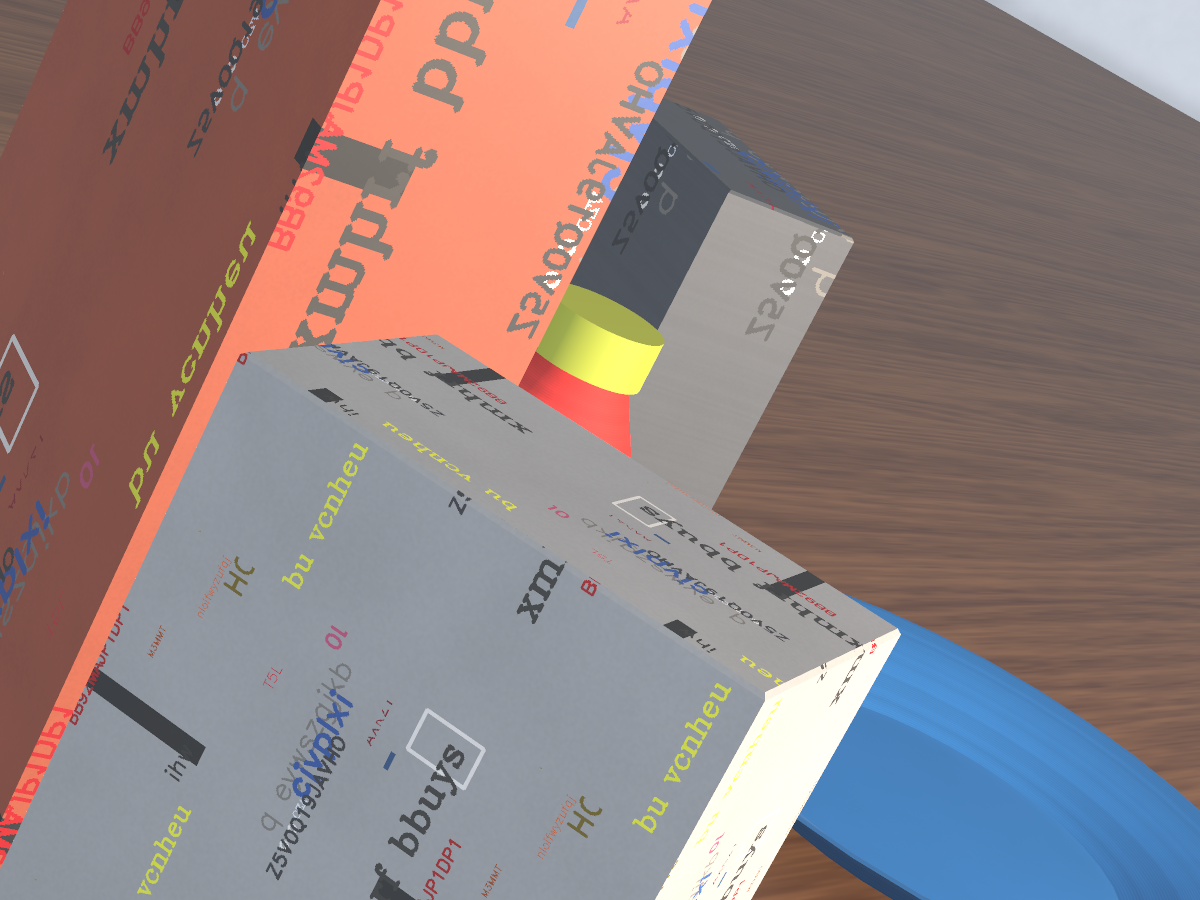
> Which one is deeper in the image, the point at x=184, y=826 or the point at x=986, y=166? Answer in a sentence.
The point at x=986, y=166 sits farther back.
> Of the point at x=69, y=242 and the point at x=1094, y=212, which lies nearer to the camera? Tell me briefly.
the point at x=69, y=242
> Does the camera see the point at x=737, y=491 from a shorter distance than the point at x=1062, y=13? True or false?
True.
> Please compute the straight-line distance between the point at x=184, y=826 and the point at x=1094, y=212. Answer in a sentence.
It comes to 84.2 in.
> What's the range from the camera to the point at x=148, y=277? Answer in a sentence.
It's roughly 20.2 in from the lens.
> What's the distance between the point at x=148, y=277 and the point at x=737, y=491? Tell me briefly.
22.1 in
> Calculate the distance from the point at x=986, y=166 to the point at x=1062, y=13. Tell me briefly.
~81.9 in
